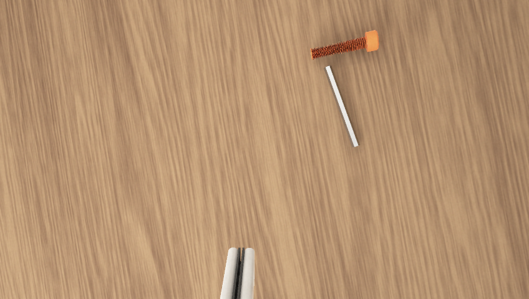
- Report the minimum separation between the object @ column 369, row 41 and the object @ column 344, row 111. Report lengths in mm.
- 5 millimetres
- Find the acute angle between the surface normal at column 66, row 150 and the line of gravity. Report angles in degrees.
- 0 deg
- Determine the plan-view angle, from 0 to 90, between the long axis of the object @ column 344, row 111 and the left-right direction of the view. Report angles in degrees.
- 70 deg
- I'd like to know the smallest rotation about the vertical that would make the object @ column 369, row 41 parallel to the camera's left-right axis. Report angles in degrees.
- 8 deg
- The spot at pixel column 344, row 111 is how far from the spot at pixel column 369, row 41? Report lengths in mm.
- 47 millimetres
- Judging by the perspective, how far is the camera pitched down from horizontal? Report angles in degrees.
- 75 deg
